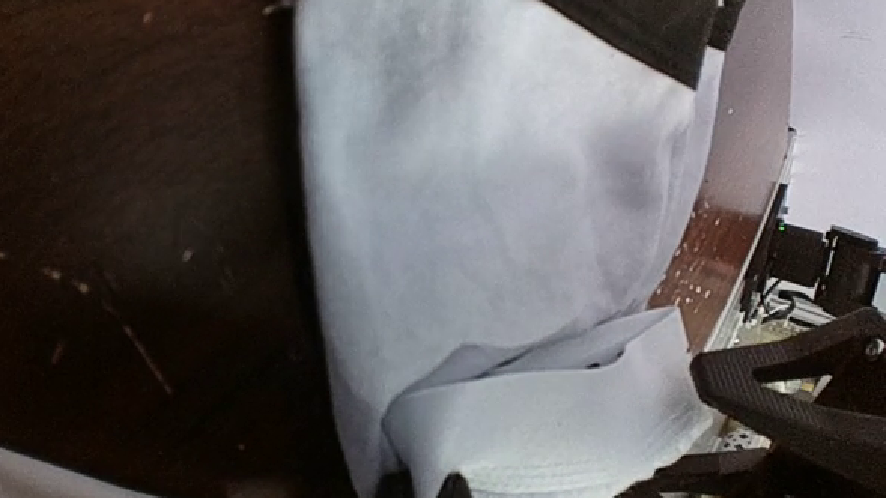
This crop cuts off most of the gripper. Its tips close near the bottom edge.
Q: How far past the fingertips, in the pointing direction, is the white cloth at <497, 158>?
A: 1.6 cm more.
